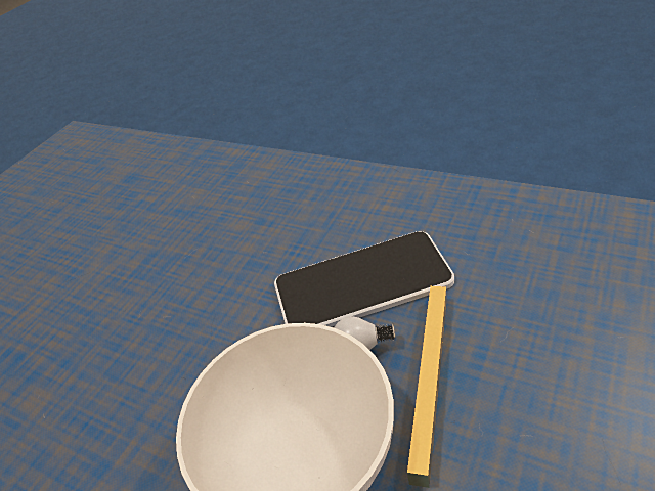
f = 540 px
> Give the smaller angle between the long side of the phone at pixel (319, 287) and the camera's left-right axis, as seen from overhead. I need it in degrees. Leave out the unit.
15
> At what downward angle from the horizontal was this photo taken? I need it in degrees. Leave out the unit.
43
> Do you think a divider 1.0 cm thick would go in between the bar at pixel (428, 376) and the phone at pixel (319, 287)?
No
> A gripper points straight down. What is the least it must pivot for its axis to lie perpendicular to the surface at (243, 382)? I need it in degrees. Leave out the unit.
62
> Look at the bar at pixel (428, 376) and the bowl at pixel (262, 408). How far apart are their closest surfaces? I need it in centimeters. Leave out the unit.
1.8
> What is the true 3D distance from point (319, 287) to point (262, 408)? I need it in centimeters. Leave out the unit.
11.8
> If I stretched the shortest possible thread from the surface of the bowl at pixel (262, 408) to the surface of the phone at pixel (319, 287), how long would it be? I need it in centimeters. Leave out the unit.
4.3
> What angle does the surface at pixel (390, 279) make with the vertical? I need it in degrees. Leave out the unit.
90
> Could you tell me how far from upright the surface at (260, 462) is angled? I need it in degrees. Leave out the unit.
81
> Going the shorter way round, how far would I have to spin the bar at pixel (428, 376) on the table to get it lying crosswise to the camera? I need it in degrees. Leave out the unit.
77
